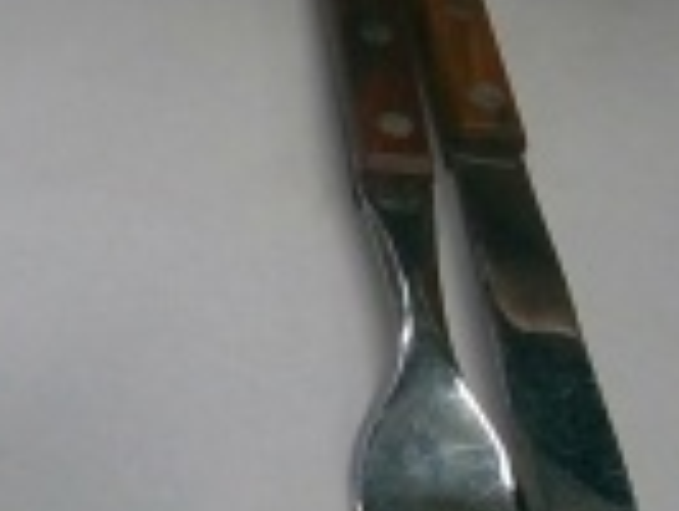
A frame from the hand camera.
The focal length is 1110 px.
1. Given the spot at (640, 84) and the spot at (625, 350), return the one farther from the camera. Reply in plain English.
Looking at the spot at (640, 84) and the spot at (625, 350), the one further back is the spot at (640, 84).
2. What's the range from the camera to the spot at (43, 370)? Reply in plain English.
The spot at (43, 370) is at a depth of 16.0 cm.
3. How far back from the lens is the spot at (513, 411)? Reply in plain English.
The spot at (513, 411) sits 16.9 cm from the camera.
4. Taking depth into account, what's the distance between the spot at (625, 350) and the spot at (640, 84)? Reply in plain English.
The estimated distance from the spot at (640, 84) to the spot at (625, 350) is 7.4 cm.
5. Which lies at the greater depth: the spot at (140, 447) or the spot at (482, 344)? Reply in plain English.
Of the spot at (140, 447) and the spot at (482, 344), the camera is farther from the spot at (482, 344).
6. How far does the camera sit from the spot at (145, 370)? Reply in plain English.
The camera is separated from the spot at (145, 370) by 16.5 cm.
